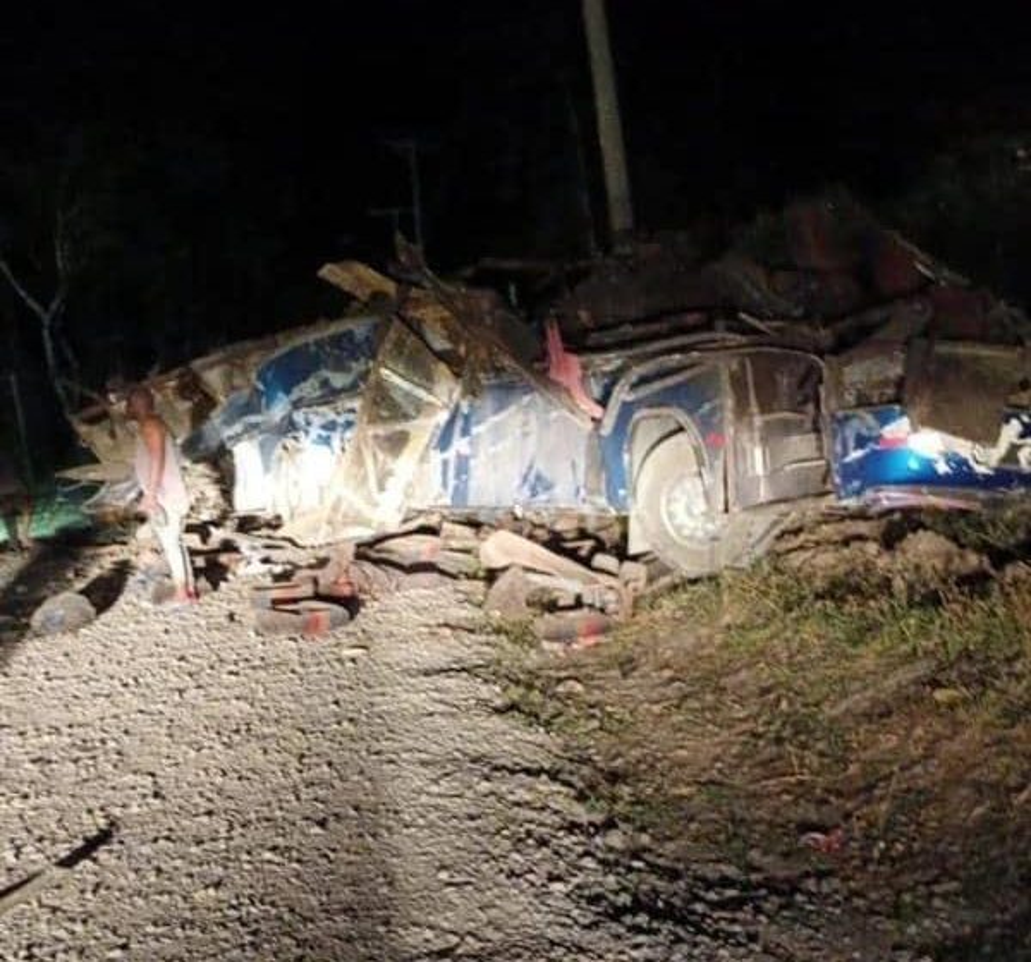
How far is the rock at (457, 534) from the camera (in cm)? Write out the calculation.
Edge pixels: (439, 532), (479, 542)
Actual size: about 32.9 cm
Apparent size = sqrt((479 - 439)^2 + (542 - 532)^2) = 41 px
Focal length: about 1140 px
Depth = focal length * actual size / apparent size = 1140 * 32.9 / 41 = 914.8 cm
